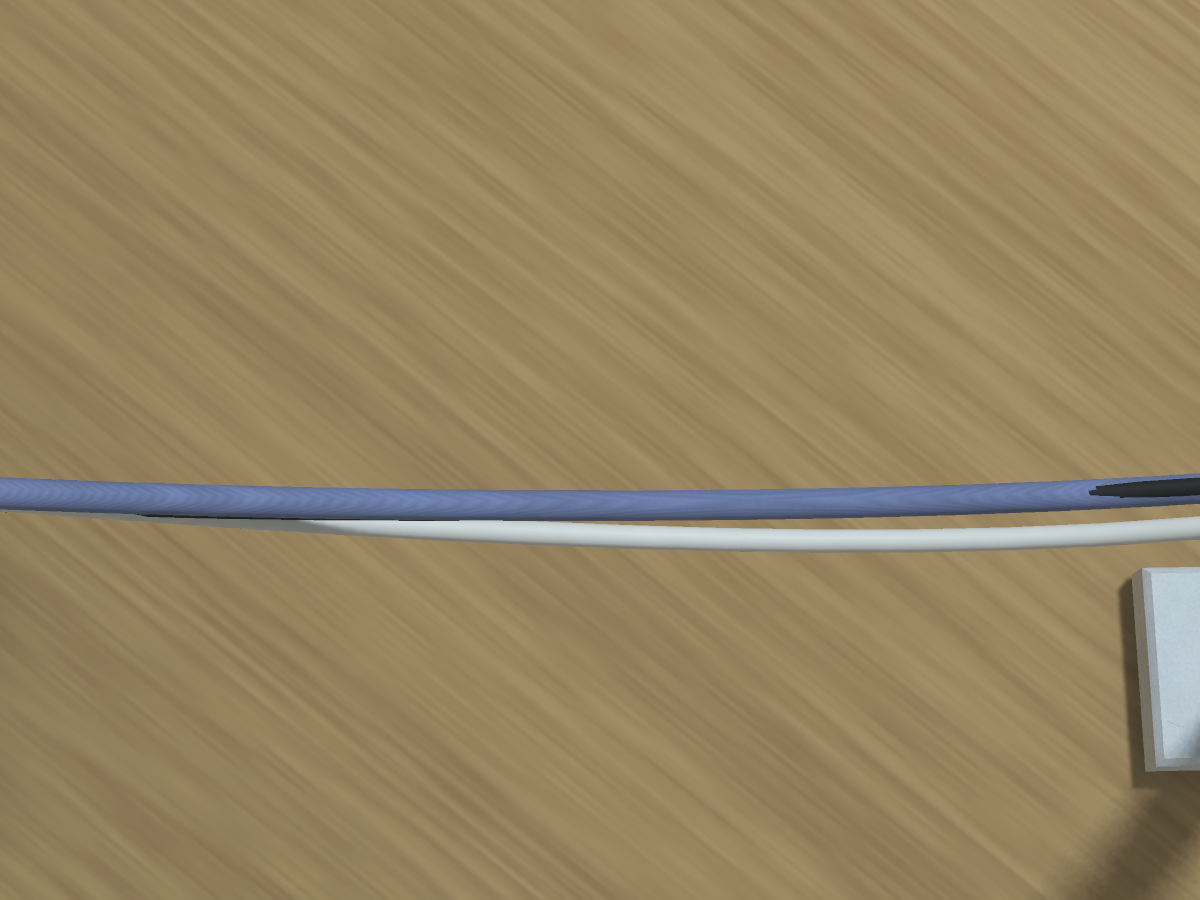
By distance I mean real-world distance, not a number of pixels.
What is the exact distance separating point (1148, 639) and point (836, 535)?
0.754ft

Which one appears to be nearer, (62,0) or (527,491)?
(527,491)

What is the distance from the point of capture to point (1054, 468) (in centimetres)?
89.0

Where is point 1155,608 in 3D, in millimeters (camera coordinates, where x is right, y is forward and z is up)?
(154, 868, -44)

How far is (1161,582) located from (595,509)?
29.8cm

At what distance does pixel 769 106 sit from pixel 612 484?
12.1cm

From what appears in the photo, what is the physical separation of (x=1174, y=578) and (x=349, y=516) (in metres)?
0.335

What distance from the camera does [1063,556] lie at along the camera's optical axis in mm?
885

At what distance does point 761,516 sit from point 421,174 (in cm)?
29.5

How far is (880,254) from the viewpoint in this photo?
0.899 meters

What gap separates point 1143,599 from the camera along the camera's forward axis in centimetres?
87.1

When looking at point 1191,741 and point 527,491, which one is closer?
point 527,491

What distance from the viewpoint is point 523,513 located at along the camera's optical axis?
0.616 meters

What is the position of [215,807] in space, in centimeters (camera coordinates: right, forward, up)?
(-10.4, 84.7, -9.7)

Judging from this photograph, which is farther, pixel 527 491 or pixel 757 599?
pixel 757 599

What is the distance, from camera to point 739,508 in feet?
2.040

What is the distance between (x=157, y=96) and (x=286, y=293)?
2.68 inches

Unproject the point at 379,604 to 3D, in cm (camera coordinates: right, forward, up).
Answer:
(-6.1, 86.3, -4.3)

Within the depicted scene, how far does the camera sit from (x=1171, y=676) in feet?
2.836

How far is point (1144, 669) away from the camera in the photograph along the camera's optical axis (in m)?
0.871

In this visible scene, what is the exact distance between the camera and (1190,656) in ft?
2.842
